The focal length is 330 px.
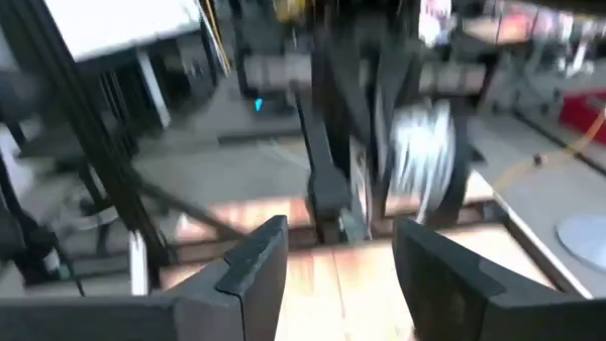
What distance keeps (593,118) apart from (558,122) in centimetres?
28.6

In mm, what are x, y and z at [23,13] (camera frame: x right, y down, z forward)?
(-354, -199, 420)

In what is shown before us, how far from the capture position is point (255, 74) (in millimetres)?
233

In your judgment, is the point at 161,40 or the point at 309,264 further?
the point at 161,40

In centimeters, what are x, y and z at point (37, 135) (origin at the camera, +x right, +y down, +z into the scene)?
(-142.3, -18.7, 177.1)

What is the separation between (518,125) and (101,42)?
10.839ft

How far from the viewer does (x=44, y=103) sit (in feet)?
6.019

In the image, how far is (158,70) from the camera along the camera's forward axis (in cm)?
300.8

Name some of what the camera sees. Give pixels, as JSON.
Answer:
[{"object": "spool", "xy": [421, 150]}]

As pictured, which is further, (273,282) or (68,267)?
(68,267)

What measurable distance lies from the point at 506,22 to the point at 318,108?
2302mm

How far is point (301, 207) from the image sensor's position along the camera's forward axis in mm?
813

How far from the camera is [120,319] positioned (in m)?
0.035

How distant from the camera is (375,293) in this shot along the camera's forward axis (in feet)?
1.916

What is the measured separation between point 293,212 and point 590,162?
2.367m

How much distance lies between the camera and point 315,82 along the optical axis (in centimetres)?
22.5

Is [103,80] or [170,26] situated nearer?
[103,80]

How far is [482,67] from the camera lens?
223 mm
